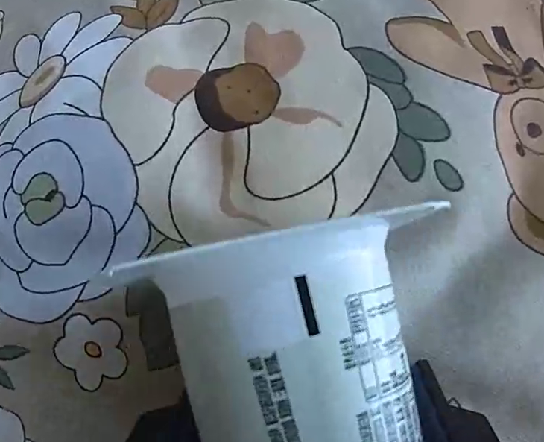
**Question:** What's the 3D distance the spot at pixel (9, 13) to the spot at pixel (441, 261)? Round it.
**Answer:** The distance separating the spot at pixel (9, 13) and the spot at pixel (441, 261) is roughly 8 inches.

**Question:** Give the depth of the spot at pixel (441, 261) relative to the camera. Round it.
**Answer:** The depth of the spot at pixel (441, 261) is 5 inches.

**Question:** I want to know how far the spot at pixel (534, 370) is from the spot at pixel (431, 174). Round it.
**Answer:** From the spot at pixel (534, 370) to the spot at pixel (431, 174) it is 3 inches.

